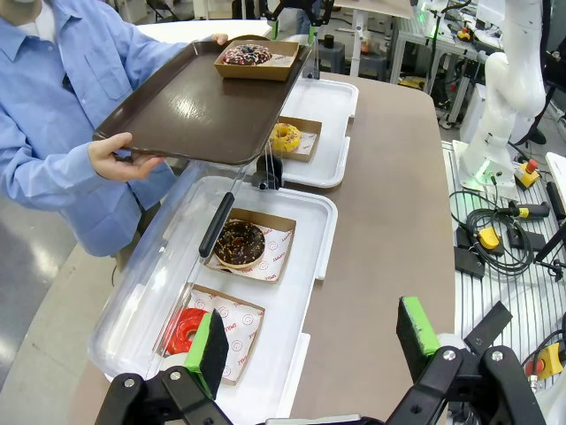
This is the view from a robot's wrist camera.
Q: Depth-wise, which is further back, pixel [440, 85] or pixel [348, 167]?
A: Looks like pixel [440, 85].
Q: Checking: how far is pixel [534, 135] from my camera right now? In m, please.
A: It's roughly 2.25 metres from the lens.
Q: Looking at this photo, what's the depth of pixel [119, 28]? In m, please.
A: Roughly 0.56 metres.
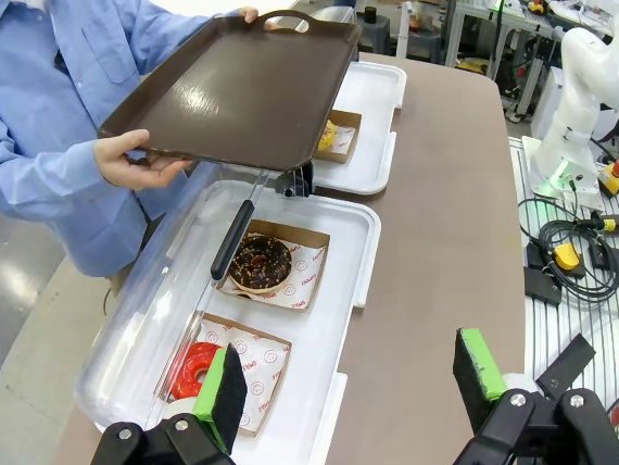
Q: Depth-wise, which is further back, pixel [516, 339] or pixel [5, 263]?
A: Looks like pixel [5, 263].
Q: Checking: how far is pixel [306, 248] from my camera right now? In m, please.
A: It's roughly 0.60 metres from the lens.
Q: Looking at this photo, what's the depth of pixel [492, 76]? In m, please.
A: Roughly 2.20 metres.
